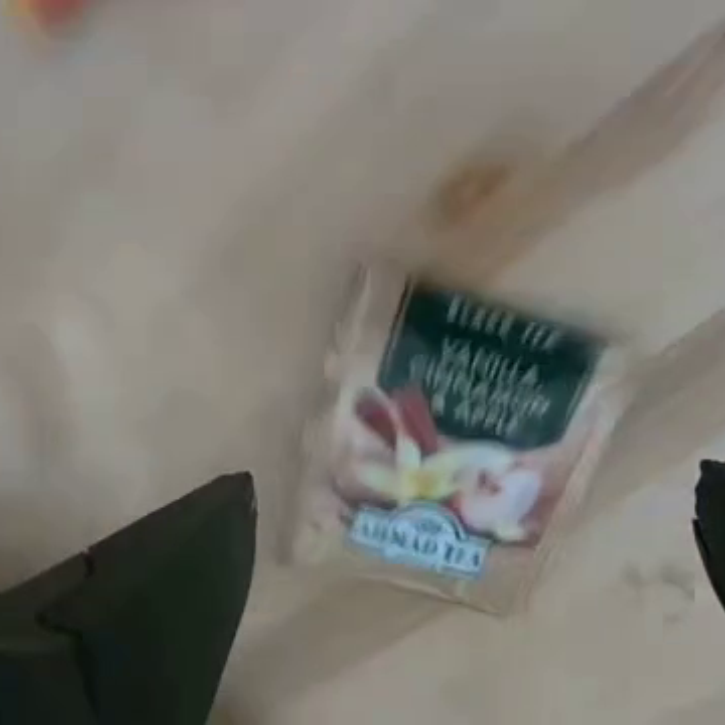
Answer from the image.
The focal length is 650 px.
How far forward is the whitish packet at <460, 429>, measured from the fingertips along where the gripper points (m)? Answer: 0.045 m.
